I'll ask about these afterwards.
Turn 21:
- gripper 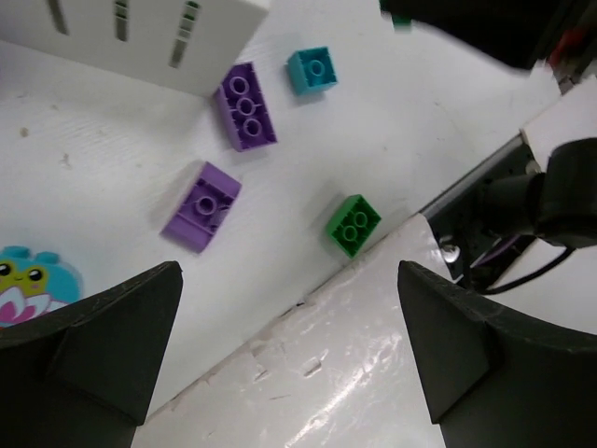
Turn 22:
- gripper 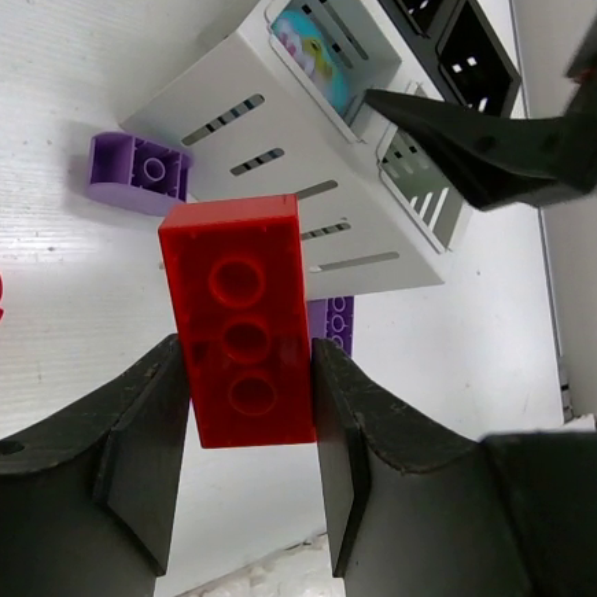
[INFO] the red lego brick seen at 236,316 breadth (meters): 0.03
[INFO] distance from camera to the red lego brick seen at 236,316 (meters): 0.13
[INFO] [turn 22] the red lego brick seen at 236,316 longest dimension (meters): 0.07
